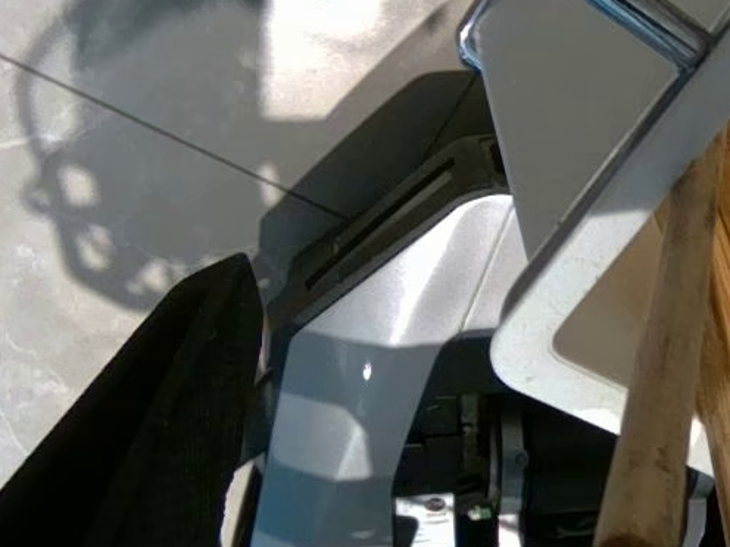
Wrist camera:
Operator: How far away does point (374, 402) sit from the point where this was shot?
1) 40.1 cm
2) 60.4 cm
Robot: 2
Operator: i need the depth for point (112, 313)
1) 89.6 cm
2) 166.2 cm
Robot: 1
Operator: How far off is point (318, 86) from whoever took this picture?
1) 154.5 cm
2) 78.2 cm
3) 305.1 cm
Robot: 2
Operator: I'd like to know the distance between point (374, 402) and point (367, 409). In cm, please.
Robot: 0.7 cm.
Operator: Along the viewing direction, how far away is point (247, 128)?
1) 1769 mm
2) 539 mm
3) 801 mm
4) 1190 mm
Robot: 3
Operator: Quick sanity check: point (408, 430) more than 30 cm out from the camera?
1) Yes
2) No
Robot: 1
